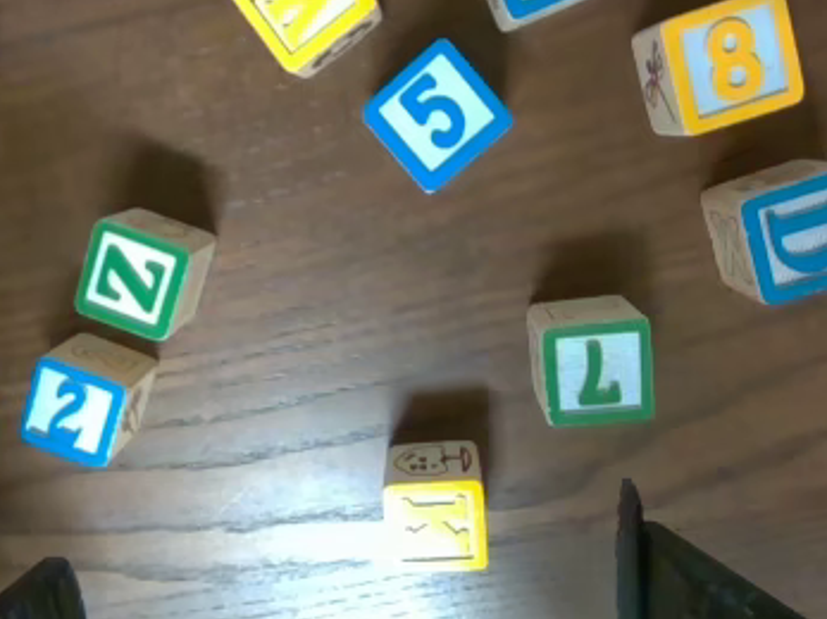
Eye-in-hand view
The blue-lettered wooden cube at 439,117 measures 1.2 inches across.
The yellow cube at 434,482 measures 1.2 inches across.
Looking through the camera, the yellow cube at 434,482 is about 9.1 inches away.
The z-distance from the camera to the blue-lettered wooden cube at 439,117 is 8.0 inches.
